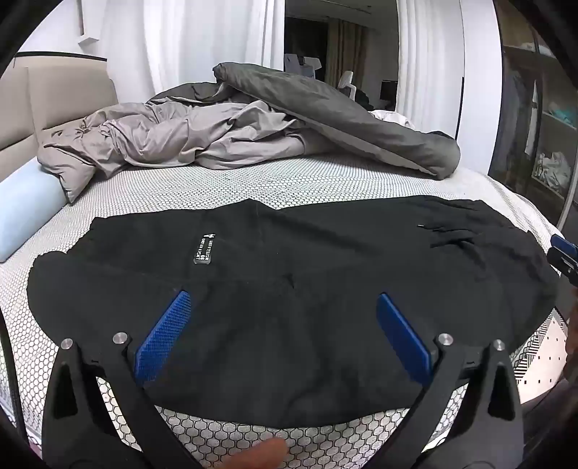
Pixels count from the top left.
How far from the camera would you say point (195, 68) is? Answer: around 135.7 cm
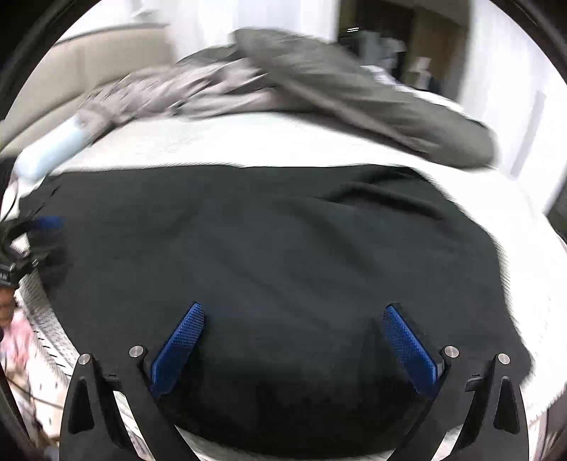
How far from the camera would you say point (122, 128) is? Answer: around 61.6 cm
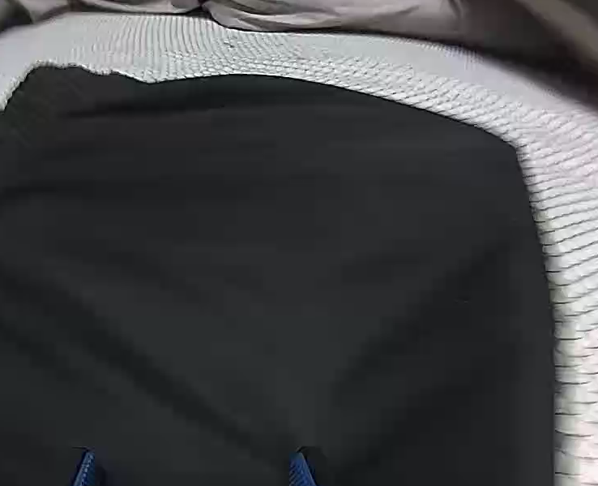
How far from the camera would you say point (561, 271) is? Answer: around 21.3 cm
